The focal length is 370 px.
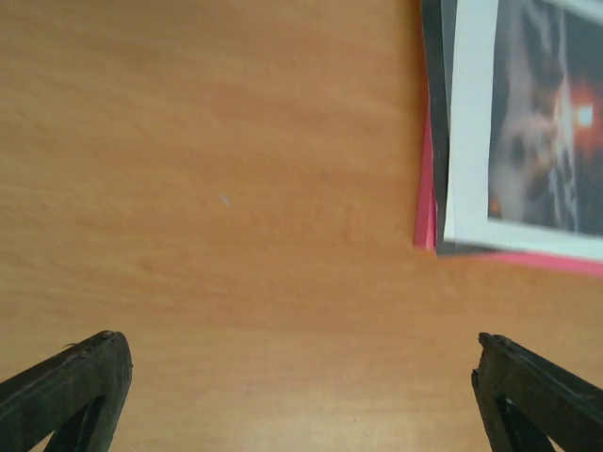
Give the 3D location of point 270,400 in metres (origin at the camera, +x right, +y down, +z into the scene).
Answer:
(-0.023, 0.146, 0.302)

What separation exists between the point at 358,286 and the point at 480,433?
20.4 centimetres

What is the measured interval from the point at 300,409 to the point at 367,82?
300mm

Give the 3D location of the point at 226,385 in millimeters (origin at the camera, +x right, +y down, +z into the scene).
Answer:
(-57, 129, 292)

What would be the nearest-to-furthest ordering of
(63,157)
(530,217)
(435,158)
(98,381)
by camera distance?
(98,381) < (63,157) < (435,158) < (530,217)

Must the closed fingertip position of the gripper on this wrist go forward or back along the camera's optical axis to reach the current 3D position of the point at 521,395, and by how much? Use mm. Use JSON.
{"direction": "back", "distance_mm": 22}

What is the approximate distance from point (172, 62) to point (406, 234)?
0.254 m

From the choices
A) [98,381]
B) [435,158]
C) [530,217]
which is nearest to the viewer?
[98,381]

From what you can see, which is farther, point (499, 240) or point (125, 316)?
point (499, 240)

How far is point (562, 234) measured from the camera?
15.22 inches

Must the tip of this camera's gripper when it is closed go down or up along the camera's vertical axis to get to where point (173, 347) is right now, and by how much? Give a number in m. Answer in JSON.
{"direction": "down", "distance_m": 0.061}

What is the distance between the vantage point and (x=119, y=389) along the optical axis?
0.090 meters

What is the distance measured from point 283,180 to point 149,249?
0.396 ft

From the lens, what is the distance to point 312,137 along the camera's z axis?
1.073 ft

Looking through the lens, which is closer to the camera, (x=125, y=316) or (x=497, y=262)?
(x=125, y=316)

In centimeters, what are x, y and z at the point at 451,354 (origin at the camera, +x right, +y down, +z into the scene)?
(15.1, 13.0, 36.2)

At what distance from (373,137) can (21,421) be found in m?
0.329

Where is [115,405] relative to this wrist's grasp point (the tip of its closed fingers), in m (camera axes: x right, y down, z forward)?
(-0.045, 0.010, -0.007)

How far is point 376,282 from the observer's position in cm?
33.9

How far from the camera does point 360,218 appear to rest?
13.28 inches

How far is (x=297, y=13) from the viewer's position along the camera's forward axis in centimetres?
33.0

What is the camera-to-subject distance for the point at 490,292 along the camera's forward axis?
1.251 feet

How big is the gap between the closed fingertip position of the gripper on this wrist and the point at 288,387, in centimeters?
23.6

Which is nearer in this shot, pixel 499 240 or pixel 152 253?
pixel 152 253

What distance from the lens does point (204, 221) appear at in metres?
0.293

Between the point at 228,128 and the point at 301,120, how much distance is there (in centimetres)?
6.6

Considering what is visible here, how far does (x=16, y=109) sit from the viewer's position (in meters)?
0.258
